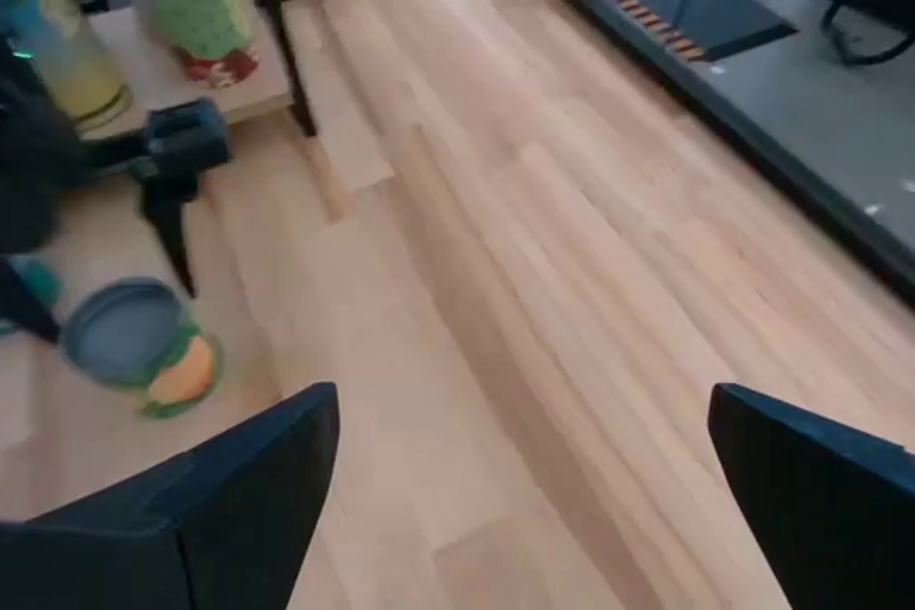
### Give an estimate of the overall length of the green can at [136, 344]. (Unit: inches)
Roughly 3.2 inches

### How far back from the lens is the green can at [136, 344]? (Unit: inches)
Roughly 11.5 inches

